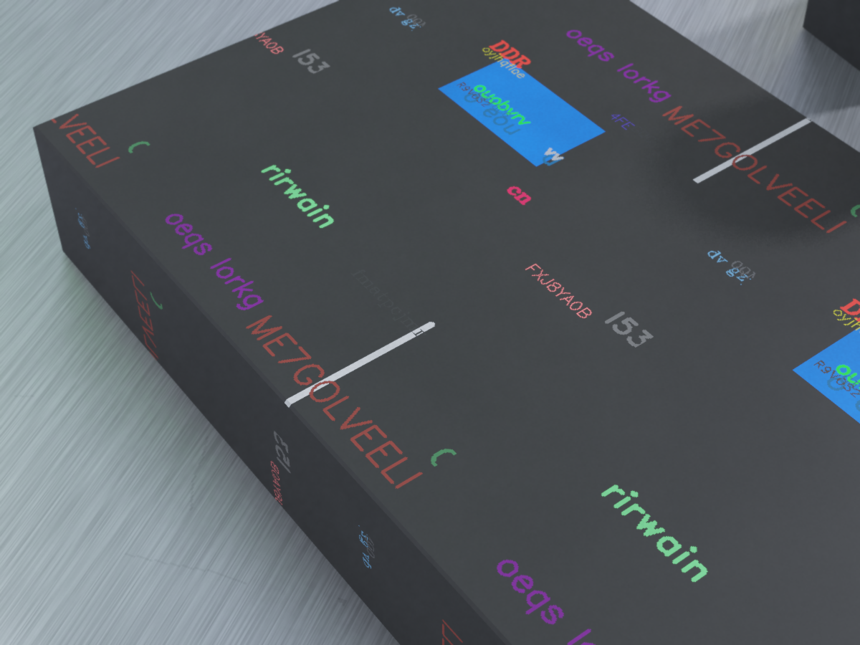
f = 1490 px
**Work out how far the spot at (418,435) is from the camera's viewpoint. In centimetres, please. Answer in JSON.**
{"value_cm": 37.6}

**Identify whichever of the spot at (217,580) and the spot at (779,633) lies farther from the camera. Answer in JSON.**
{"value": "spot at (217,580)"}

**What's the range from the camera to the spot at (474,138), in centimetres? Answer in JSON.**
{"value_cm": 46.0}

**Estimate the distance between the camera and the spot at (101,292). In centimetres, please. Answer in JSON.**
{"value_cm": 48.5}

**From the camera, how far is the spot at (228,134), in centimetres? Answer in JSON.**
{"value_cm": 46.1}

**From this vantage point, how far off is the spot at (279,466), in centimetres? Answer in JSON.**
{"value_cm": 41.2}

